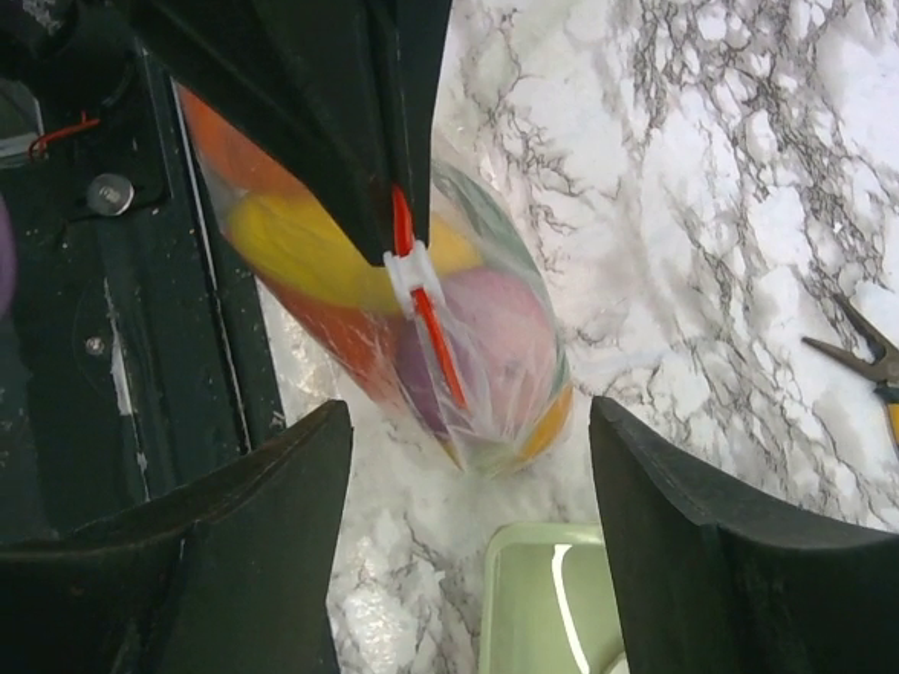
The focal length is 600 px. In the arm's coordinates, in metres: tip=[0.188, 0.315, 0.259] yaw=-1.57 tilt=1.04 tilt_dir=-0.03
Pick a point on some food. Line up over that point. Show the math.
Food: pixel (500, 327)
Where the gripper would land: (466, 419)
Error right in the image ≈ 0.015 m
Error up in the image ≈ 0.038 m
Image right, in the arm's axes = (cos(yaw), sin(yaw)) = (cos(-1.57), sin(-1.57)) = (0.001, -1.000)
Image up, in the arm's axes = (-sin(yaw), cos(yaw)) = (1.000, 0.001)
Move = error right × image right + error up × image up = 0.015 × (0.001, -1.000) + 0.038 × (1.000, 0.001) = (0.038, -0.015) m
Goal = tip + move = (0.188, 0.315) + (0.038, -0.015) = (0.226, 0.300) m
Length of the move = √(0.038² + (-0.015)²) = 0.041 m
Lined up before the move (within 0.02 m)? 0.041 ≥ 0.02, so no
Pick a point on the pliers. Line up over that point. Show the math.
Pliers: pixel (892, 366)
Where the gripper would land: (466, 419)
Error right in the image ≈ 0.284 m
Error up in the image ≈ 0.034 m
Image right, in the arm's axes = (cos(yaw), sin(yaw)) = (cos(-1.57), sin(-1.57)) = (0.001, -1.000)
Image up, in the arm's axes = (-sin(yaw), cos(yaw)) = (1.000, 0.001)
Move = error right × image right + error up × image up = 0.284 × (0.001, -1.000) + 0.034 × (1.000, 0.001) = (0.034, -0.284) m
Goal = tip + move = (0.188, 0.315) + (0.034, -0.284) = (0.222, 0.031) m
Length of the move = √(0.034² + (-0.284)²) = 0.286 m
Lined up before the move (within 0.02 m)? 0.286 ≥ 0.02, so no
